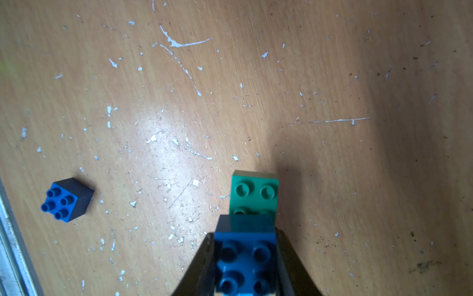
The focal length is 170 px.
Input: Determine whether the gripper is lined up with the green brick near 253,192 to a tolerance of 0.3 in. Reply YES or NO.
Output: NO
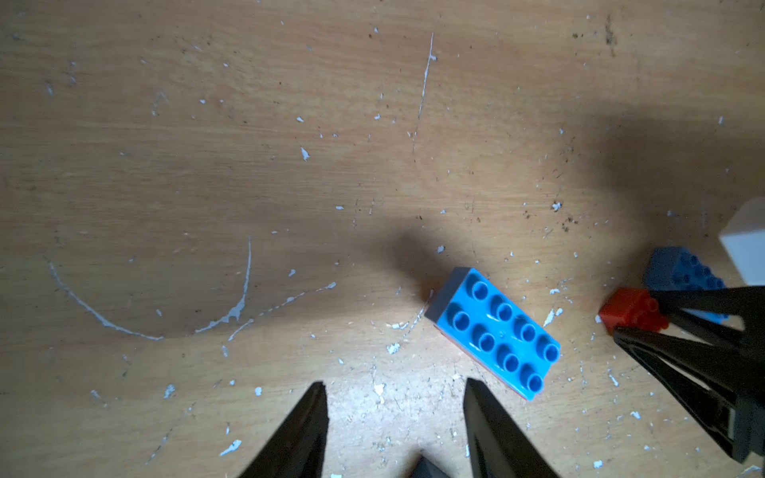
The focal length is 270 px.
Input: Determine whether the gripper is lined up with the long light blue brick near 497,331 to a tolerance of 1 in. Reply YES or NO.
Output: NO
